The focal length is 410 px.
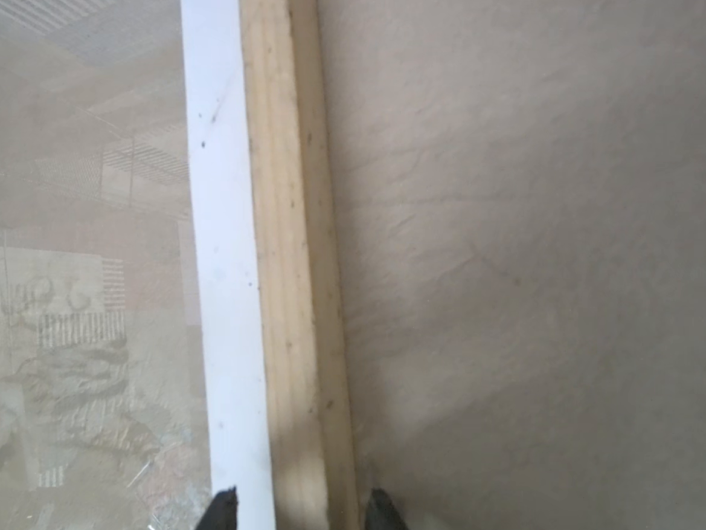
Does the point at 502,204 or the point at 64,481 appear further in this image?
the point at 64,481

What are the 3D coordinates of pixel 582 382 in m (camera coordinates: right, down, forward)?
(0.049, 0.024, 0.094)

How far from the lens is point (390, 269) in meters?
0.107

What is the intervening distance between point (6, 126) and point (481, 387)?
20.7 centimetres

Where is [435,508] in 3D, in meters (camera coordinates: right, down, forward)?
(0.020, 0.056, 0.100)

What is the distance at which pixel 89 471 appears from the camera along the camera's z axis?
0.438 feet

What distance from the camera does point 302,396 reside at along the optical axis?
0.089m

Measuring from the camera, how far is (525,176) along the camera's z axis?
0.100 meters

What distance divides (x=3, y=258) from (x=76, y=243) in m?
0.046

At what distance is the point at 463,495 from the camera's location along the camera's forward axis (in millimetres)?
98

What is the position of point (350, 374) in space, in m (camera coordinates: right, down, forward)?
(-0.001, 0.027, 0.108)

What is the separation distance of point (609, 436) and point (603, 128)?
0.061 metres

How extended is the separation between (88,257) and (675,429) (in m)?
0.174

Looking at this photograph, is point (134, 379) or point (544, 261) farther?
point (134, 379)

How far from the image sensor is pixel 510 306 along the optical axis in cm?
9.9

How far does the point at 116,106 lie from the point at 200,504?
13.2cm

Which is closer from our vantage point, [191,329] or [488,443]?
[488,443]

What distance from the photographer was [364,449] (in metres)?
0.106

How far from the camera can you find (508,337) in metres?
0.098

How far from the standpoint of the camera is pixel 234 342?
11.9cm

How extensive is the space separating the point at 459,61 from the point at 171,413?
0.126 meters
